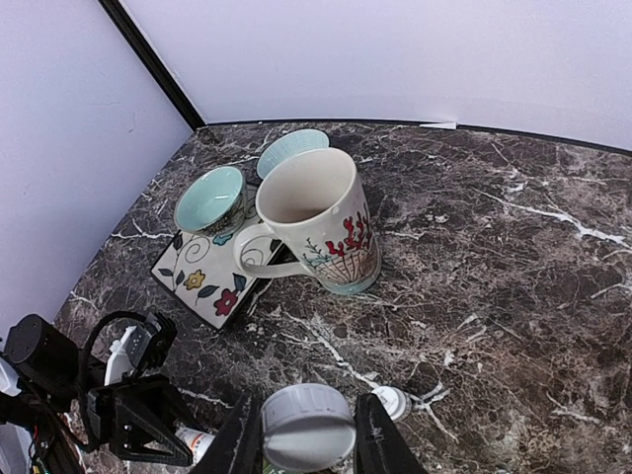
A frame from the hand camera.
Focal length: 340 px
[request] Is the surface at (96,228) further away from the camera than the surface at (461,345)?
[reply] yes
[request] Depth reading at the surface at (242,127)?
[reply] 0.706 meters
[request] Depth to the surface at (159,350), please.
[reply] 0.278 meters
[request] I want the one farther from the camera, the surface at (32,265) or the surface at (441,70).
[reply] the surface at (32,265)
